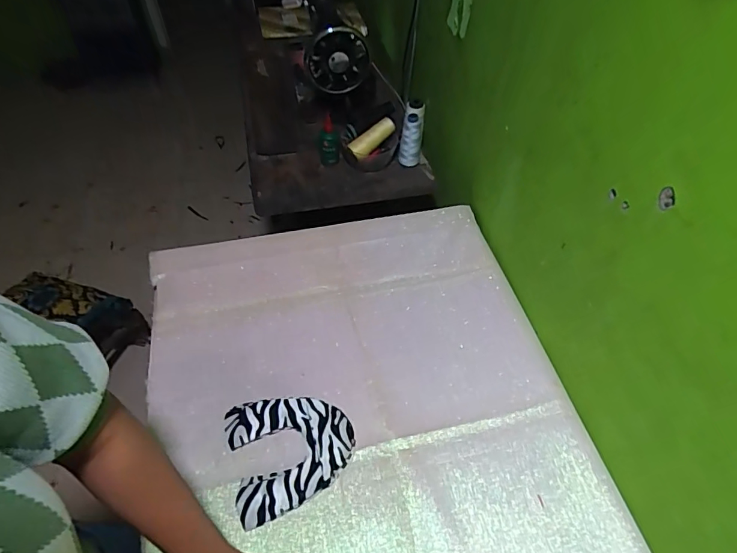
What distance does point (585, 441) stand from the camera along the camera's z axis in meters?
0.647

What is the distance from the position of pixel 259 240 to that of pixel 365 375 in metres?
0.342

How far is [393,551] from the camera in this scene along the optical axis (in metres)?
0.556

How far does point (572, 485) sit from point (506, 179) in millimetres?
487

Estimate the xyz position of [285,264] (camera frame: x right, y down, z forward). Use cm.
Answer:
(-15.1, -2.2, 82.9)

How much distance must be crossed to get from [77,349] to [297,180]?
28.95 inches

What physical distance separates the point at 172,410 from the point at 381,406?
301mm

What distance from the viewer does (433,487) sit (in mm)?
600

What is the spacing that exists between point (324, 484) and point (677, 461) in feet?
1.342

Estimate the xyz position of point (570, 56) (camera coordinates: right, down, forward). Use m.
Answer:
(0.272, -0.296, 0.614)

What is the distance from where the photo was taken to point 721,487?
443 mm

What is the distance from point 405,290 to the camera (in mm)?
813

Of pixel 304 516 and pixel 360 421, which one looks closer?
pixel 304 516

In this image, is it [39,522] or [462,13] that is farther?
[462,13]

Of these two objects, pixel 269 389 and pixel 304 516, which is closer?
pixel 304 516

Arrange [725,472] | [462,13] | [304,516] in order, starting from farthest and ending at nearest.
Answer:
[462,13], [304,516], [725,472]

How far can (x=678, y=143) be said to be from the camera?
44.0 cm

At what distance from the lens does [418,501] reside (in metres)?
0.591

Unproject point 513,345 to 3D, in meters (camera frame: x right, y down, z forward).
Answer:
(0.233, 0.110, 0.731)

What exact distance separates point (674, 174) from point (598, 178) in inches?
4.51

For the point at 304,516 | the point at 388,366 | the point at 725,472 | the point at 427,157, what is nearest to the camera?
the point at 725,472

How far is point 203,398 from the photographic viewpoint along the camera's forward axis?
2.199ft

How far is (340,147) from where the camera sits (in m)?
1.016
